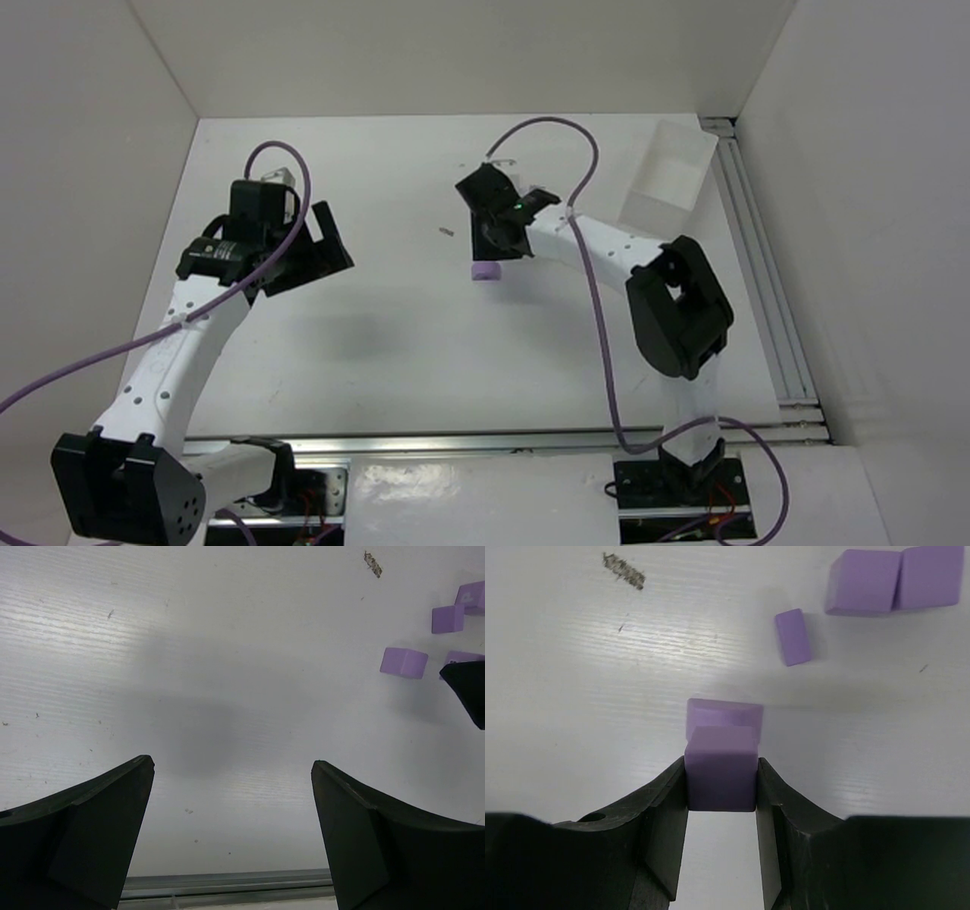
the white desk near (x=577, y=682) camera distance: 0.213m
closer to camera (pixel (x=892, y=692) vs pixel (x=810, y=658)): pixel (x=810, y=658)
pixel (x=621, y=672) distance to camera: 0.209m
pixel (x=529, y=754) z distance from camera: 0.232m
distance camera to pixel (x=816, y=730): 0.209m
